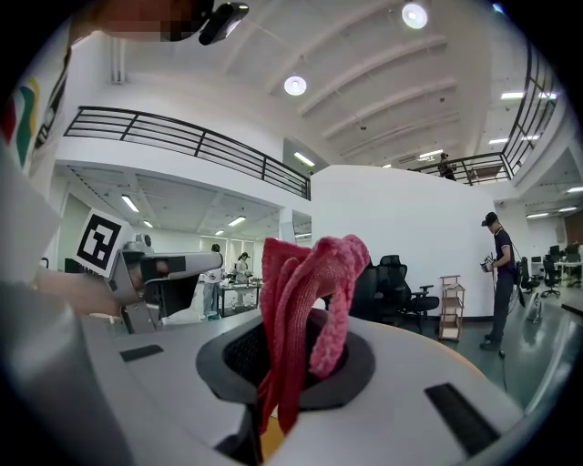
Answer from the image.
Q1. Could you estimate how far the surface at (340,136) is from the camera? I need it in feet.
A1. It's 16.8 ft away.

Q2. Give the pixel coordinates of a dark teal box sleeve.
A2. I'd need a view that shows the dark teal box sleeve, and this one doesn't.

Q3. How far apart are the surface at (171,159) and the railed balcony at (182,135) in real space, point to point? I need it in feet.
A3. Straight line: 2.5 ft.

Q4. How far is the surface at (322,205) located from the surface at (172,261)? I need it in feet.
A4. Looks like 12.7 ft.

